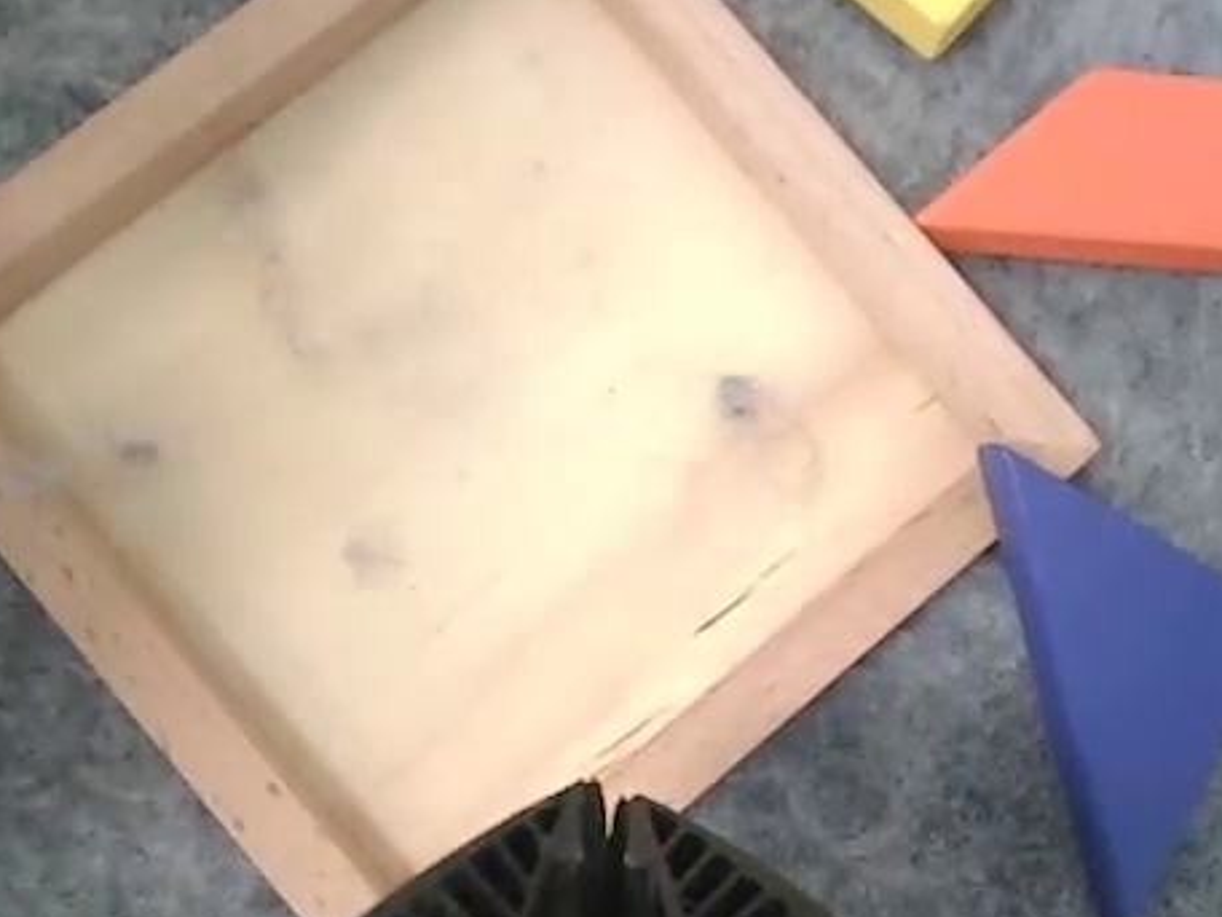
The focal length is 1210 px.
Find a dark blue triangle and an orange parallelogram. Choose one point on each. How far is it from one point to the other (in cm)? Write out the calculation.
Dark blue triangle: at (1129, 660), depth: about 16.4 cm
Orange parallelogram: at (1156, 175), depth: about 17.5 cm
Gap in the image plane: about 6.9 cm
Depth gap = 17.5 - 16.4 = 1.1 cm
Distance = sqrt(gap in the image plane^2 + depth gap^2) = sqrt(6.9^2 + 1.1^2) = 7.0 cm
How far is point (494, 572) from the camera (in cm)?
17.1
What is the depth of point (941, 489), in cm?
17.3
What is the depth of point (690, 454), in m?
0.17
